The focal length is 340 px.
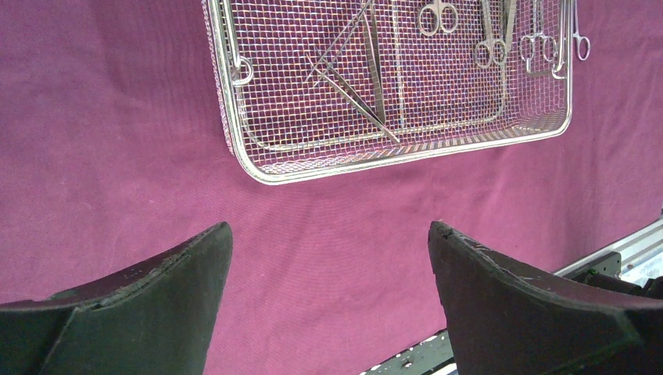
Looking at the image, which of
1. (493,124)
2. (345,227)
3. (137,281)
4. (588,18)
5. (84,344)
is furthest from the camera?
(588,18)

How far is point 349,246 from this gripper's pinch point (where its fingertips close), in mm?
181

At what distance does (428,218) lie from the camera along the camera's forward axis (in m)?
0.366

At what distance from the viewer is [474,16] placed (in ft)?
1.175

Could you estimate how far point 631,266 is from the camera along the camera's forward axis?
23.25 inches

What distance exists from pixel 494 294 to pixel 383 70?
26.8cm

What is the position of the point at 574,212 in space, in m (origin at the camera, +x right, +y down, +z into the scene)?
(0.355, 0.035, 0.490)

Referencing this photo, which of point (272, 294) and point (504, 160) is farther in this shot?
point (504, 160)

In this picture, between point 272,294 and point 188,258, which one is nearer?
point 188,258

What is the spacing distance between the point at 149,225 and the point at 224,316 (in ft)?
0.321

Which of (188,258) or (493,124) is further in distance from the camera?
(493,124)

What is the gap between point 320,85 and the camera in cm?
29.3

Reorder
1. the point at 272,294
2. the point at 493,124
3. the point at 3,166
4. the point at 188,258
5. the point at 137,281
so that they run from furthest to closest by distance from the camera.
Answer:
the point at 493,124, the point at 272,294, the point at 3,166, the point at 188,258, the point at 137,281

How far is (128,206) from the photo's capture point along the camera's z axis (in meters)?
0.239

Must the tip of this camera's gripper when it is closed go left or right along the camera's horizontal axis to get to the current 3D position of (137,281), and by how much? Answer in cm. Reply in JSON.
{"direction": "left", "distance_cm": 4.7}

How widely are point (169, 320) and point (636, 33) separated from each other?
70.8 centimetres

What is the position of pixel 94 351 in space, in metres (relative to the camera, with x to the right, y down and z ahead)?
(-0.046, 0.031, 0.064)

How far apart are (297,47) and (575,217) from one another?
0.470 metres

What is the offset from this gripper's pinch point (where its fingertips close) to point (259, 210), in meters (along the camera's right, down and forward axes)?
(-0.061, 0.000, 0.133)

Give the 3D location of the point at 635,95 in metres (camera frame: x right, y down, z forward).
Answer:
(0.479, -0.148, 0.527)

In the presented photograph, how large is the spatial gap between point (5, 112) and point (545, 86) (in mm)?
506

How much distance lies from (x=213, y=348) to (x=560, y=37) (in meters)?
0.459

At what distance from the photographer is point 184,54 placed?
0.244 m

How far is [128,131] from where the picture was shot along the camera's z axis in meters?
0.234

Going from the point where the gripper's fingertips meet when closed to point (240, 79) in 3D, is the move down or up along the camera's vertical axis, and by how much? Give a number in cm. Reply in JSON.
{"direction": "up", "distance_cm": 10.3}

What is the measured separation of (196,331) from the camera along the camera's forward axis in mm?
111

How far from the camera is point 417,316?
14.80 inches
